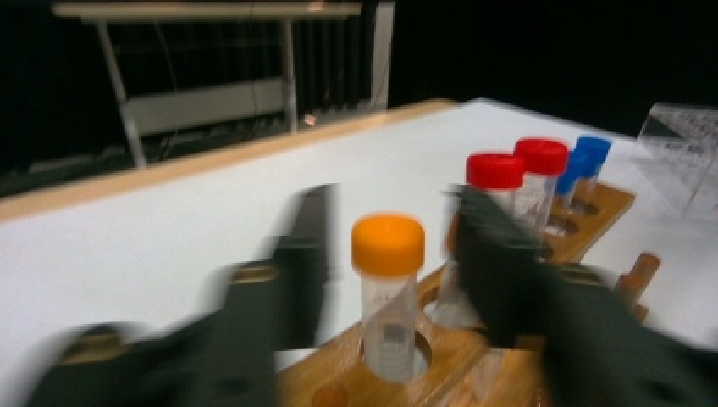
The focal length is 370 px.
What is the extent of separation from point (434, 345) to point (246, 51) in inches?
88.35

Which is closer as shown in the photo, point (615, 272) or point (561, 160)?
point (561, 160)

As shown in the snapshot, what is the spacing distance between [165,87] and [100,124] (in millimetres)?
370

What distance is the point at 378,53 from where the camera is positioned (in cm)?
279.6

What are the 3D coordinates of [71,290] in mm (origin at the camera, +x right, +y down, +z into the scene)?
(-200, 60, 254)

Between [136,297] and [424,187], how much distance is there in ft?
0.941

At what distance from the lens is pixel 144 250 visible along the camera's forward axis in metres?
0.295

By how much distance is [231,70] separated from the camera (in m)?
2.053

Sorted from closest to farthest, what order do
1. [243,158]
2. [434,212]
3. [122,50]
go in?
[434,212] → [243,158] → [122,50]

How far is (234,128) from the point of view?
2.324 m

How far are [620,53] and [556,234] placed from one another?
3.677ft

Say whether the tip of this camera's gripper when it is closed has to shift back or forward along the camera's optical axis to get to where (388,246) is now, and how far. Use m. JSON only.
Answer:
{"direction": "back", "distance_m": 0.022}

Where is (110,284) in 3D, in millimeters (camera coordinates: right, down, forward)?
(-177, 57, 260)

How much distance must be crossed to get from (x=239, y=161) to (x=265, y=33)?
6.163 ft

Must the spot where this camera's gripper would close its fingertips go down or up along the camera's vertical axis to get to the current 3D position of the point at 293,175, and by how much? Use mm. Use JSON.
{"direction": "up", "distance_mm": 40}

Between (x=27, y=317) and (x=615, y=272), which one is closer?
(x=27, y=317)

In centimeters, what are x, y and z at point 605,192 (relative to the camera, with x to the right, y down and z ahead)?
(15.1, -0.7, 22.4)

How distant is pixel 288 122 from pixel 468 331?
191.1 cm

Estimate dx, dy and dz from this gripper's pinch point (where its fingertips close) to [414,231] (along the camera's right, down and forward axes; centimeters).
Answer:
(0.5, 0.0, -1.7)

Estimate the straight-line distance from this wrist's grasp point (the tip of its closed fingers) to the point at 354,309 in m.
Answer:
0.150

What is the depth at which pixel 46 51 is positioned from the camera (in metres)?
1.592

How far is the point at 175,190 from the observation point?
0.380m

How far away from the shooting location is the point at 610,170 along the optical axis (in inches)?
18.30

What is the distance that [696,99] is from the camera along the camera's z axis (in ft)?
2.984

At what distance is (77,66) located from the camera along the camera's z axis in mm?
1686

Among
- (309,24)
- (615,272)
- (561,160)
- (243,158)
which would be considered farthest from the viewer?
(309,24)
